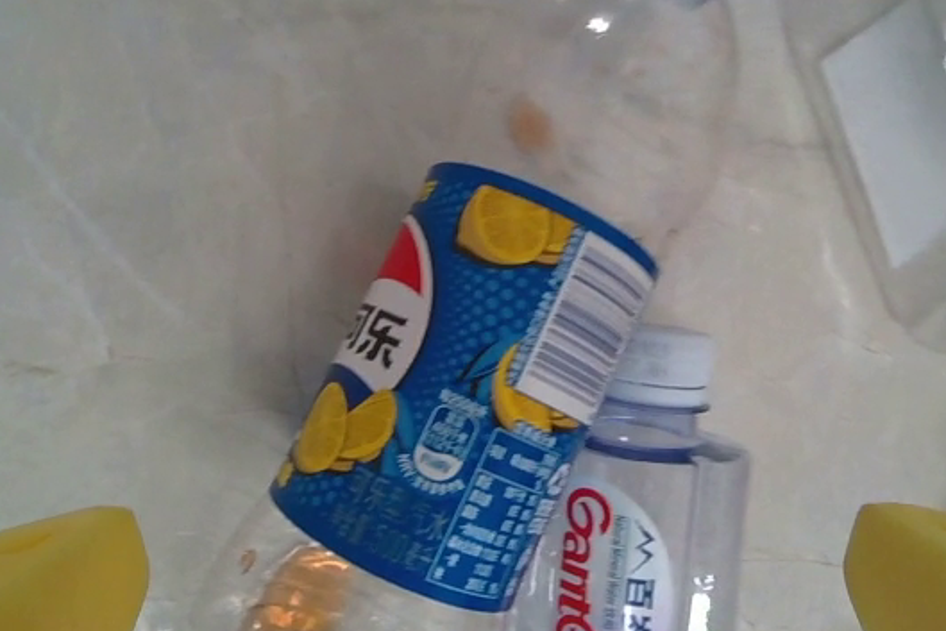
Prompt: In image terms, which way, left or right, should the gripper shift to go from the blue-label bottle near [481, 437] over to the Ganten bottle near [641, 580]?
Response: right

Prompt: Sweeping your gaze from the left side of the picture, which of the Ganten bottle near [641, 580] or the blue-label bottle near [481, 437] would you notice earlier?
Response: the blue-label bottle

